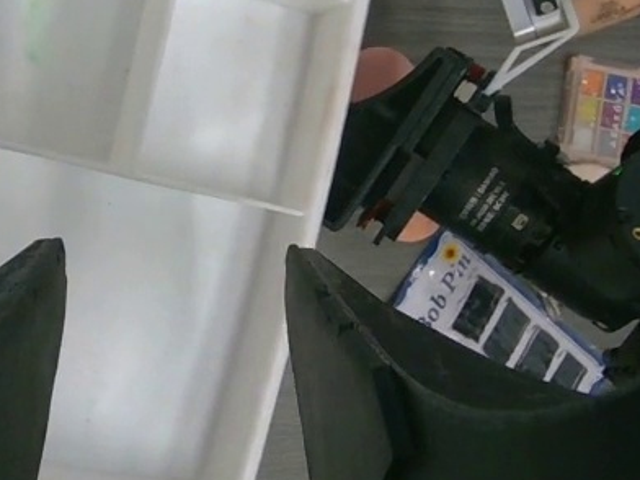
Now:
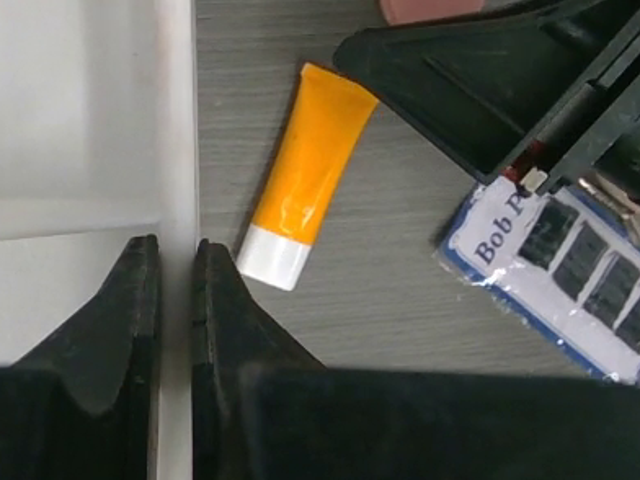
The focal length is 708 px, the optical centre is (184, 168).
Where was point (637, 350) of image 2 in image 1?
hidden
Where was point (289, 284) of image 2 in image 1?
hidden
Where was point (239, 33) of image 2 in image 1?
hidden
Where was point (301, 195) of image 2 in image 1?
hidden
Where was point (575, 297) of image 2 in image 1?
hidden
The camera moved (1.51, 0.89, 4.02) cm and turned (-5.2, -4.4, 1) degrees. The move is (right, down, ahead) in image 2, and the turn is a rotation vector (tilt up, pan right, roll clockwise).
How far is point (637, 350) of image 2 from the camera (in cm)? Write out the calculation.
In image 1: hidden, so can't triangulate
Estimated depth: about 42.9 cm
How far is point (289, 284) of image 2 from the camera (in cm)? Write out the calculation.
In image 1: hidden, so can't triangulate
Estimated depth: about 38.3 cm
